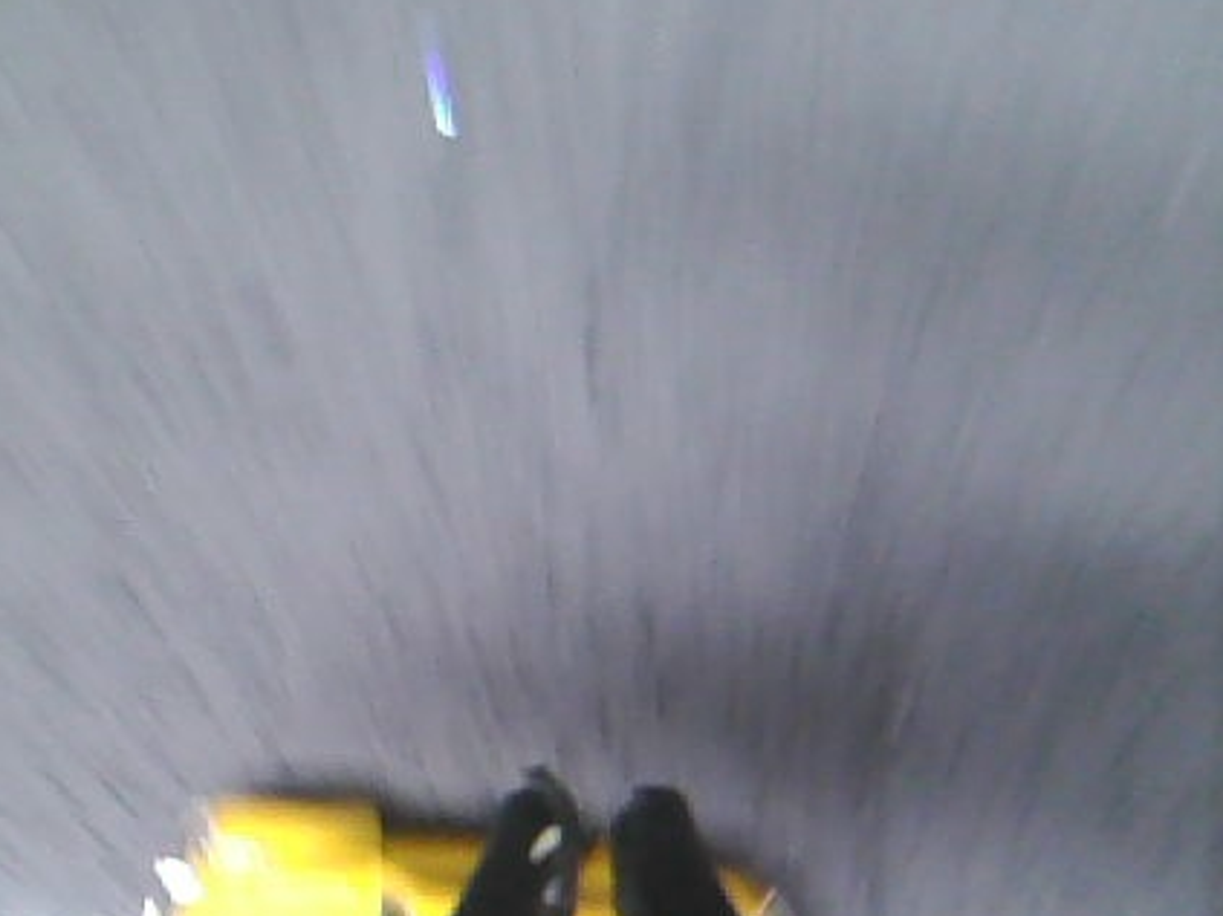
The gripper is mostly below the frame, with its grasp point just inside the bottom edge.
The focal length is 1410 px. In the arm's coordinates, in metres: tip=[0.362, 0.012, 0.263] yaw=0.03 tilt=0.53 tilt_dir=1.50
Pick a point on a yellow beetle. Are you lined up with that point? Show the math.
Yellow beetle: pixel (299, 914)
Going straight down, the gripper lands at: (547, 810)
Gap right in the image ≈ -0.043 m
Gap up in the image ≈ -0.015 m
Image right, in the arm's axes = (cos(yaw), sin(yaw)) = (cos(0.03), sin(0.03)) = (1.000, 0.030)
Image up, in the arm's axes = (-sin(yaw), cos(yaw)) = (-0.030, 1.000)
Move = gap right × image right + gap up × image up = -0.043 × (1.000, 0.030) + (-0.015) × (-0.030, 1.000) = (-0.043, -0.016) m
New position = tip + move = (0.362, 0.012) + (-0.043, -0.016) = (0.319, -0.004) m
Distance to move = √((-0.043)² + (-0.016)²) = 0.046 m
Lined up (within 0.02 m)? 0.046 ≥ 0.02, so no
